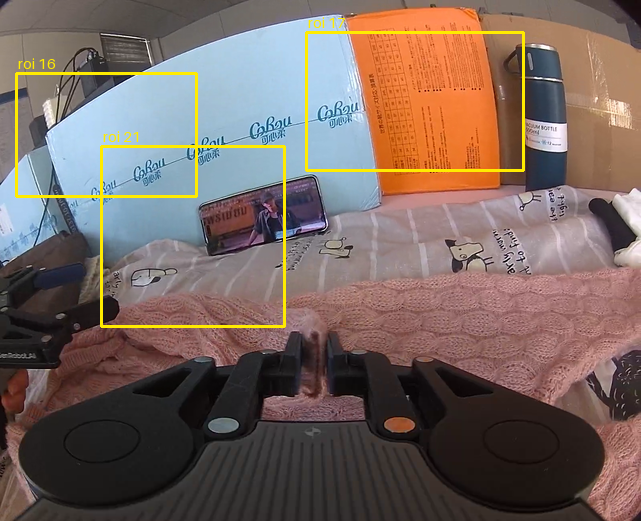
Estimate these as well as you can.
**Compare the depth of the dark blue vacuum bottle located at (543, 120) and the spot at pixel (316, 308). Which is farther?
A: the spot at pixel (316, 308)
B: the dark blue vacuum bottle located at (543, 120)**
B

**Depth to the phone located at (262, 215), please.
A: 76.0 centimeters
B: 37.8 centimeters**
B

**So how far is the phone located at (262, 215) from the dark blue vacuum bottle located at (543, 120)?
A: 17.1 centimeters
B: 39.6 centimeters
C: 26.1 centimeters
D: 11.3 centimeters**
B

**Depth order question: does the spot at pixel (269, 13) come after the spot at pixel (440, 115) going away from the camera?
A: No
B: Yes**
B

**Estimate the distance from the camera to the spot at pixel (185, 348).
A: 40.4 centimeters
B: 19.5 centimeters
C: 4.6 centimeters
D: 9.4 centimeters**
B

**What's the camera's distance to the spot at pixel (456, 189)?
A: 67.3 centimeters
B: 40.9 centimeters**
B

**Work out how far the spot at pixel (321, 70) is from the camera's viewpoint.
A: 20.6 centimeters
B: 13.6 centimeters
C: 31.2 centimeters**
C

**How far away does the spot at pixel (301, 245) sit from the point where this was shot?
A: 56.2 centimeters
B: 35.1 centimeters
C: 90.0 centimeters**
B

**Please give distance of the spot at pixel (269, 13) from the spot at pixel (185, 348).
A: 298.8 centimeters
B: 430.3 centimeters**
B

